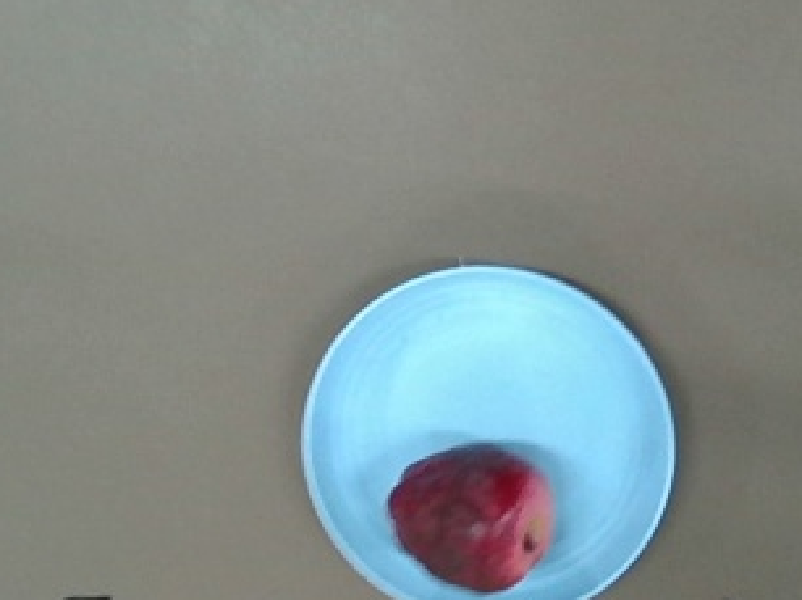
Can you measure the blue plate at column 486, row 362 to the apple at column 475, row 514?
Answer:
85 millimetres
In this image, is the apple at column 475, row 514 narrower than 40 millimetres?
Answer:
nope
